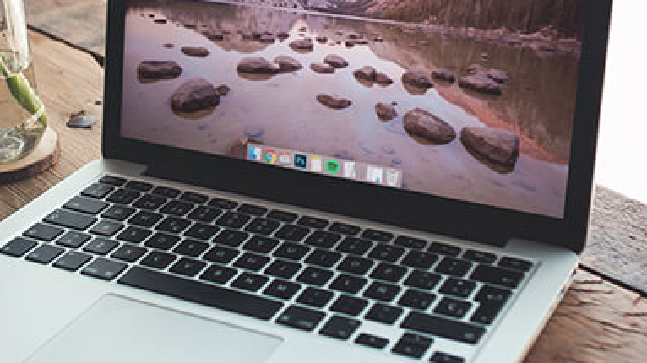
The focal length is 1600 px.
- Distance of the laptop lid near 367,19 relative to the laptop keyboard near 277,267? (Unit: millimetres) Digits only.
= 143
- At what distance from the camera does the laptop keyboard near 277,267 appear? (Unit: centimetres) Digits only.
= 83.4
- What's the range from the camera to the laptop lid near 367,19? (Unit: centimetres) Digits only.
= 86.3
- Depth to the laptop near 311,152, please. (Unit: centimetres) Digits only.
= 88.8
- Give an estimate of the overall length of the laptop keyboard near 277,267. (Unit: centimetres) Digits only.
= 25.8
